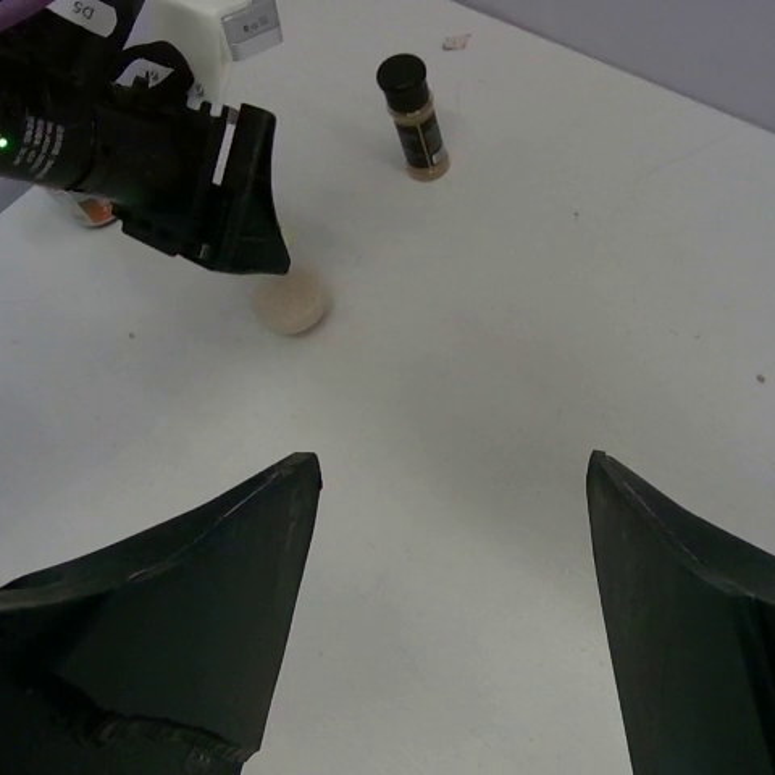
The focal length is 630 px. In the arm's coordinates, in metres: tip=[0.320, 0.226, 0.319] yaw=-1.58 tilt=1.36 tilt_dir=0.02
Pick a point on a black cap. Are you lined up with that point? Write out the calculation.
Black cap: at (401, 73)
Going straight down, the gripper lands at: (535, 628)
Gap right in the picture ≈ -0.084 m
Gap up in the picture ≈ 0.403 m
Picture right, in the arm's axes = (cos(yaw), sin(yaw)) = (cos(-1.58), sin(-1.58)) = (-0.009, -1.000)
Picture up, in the arm's axes = (-sin(yaw), cos(yaw)) = (1.000, -0.009)
Move = gap right * picture right + gap up * picture up = -0.084 * (-0.009, -1.000) + 0.403 * (1.000, -0.009) = (0.404, 0.080) m
Goal = tip + move = (0.320, 0.226) + (0.404, 0.080) = (0.724, 0.306) m
Distance to move = sqrt(0.404^2 + 0.080^2) = 0.412 m
Lined up (within 0.02 m)? 0.412 >= 0.02, so no
